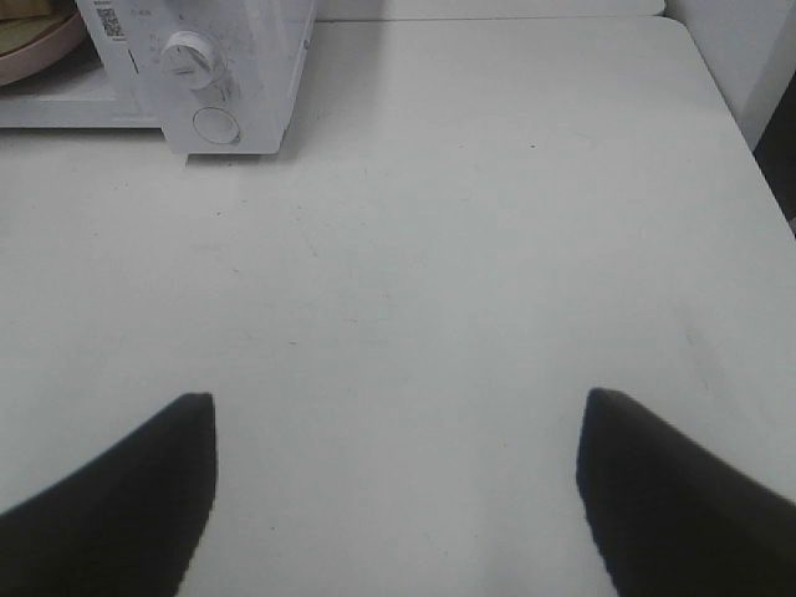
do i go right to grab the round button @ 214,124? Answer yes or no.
no

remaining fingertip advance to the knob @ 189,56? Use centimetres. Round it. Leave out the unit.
37

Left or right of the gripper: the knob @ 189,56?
left

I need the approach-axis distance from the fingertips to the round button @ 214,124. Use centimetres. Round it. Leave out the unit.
42

